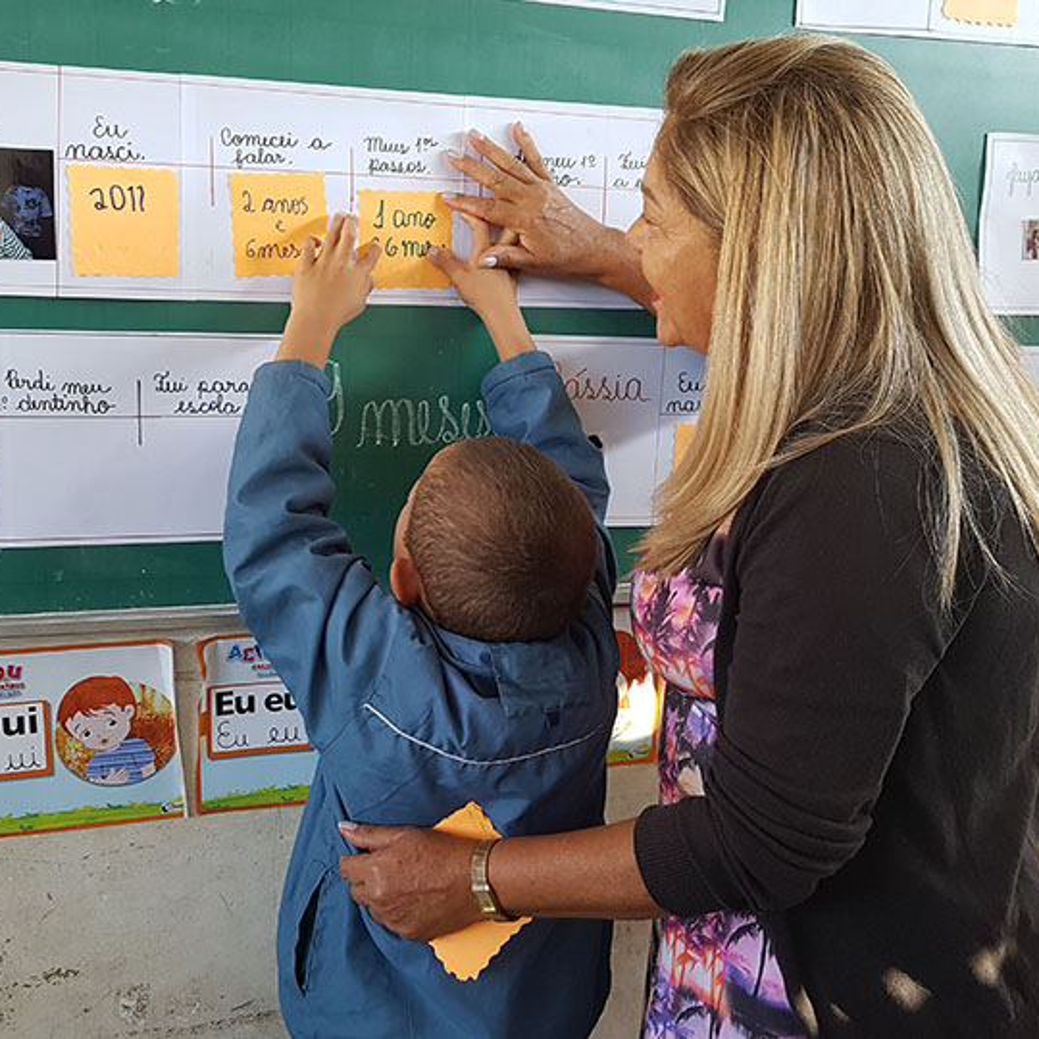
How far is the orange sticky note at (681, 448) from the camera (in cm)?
160.7
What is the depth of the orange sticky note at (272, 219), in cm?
139.0
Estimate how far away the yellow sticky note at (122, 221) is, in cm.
134.6
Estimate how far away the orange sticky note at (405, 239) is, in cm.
144.5
